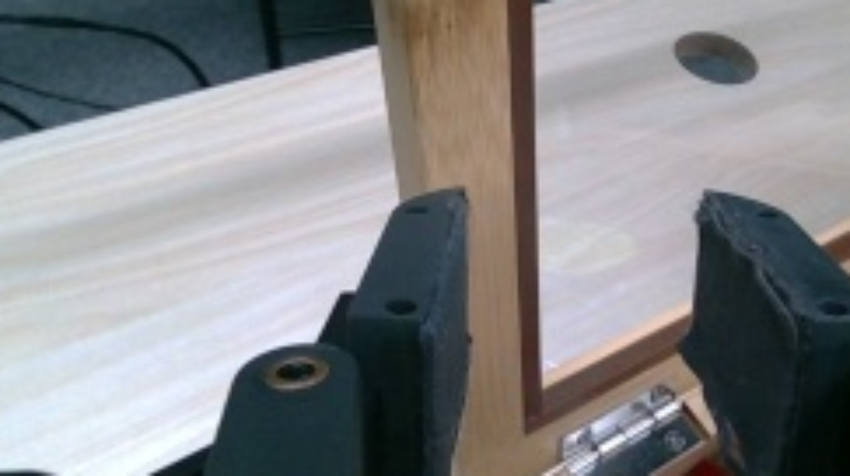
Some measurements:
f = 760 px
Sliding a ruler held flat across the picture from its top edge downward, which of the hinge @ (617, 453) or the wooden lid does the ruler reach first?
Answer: the wooden lid
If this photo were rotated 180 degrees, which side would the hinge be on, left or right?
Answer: left
